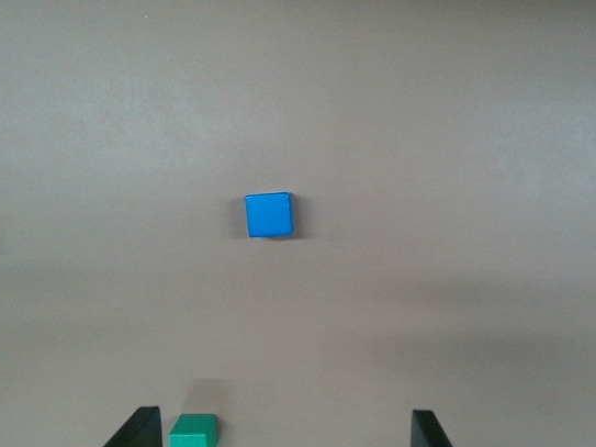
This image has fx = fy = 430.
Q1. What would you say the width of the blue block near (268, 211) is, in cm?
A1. 5.1 cm or so.

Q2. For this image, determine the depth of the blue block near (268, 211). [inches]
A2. About 19.3 in.

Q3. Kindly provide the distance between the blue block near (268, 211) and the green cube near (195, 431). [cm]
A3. My estimate is 30.5 cm.

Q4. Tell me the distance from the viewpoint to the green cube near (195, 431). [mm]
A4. The green cube near (195, 431) sits about 554 mm away.

